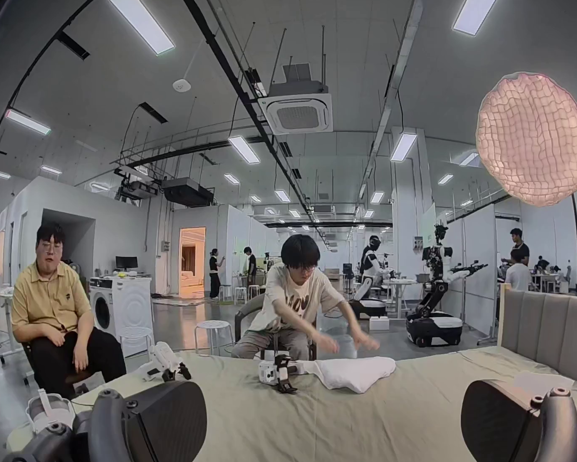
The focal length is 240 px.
[request] What's the z-distance of the spot at pixel (x=400, y=437) from the camera (m)?
[reply] 0.43 metres
[request] How long would a straight line from the spot at pixel (x=334, y=86) to the spot at pixel (x=410, y=122) be (m)?
[reply] 2.48 metres
[request] Compute the depth of the spot at pixel (x=170, y=243) in camera coordinates. Report lengths in m.
[reply] 7.54 metres
[request] Say whether the spot at pixel (x=333, y=181) sits closer to the lens than the spot at pixel (x=187, y=377) does. Answer yes or no.
[reply] no
[request] From where this photo was taken, how far away is the spot at pixel (x=410, y=122) (m)?
[reply] 5.77 metres
[request] Determine the distance from the spot at pixel (x=137, y=164) to the spot at pixel (x=170, y=243). Report lengths in m.
[reply] 2.90 metres
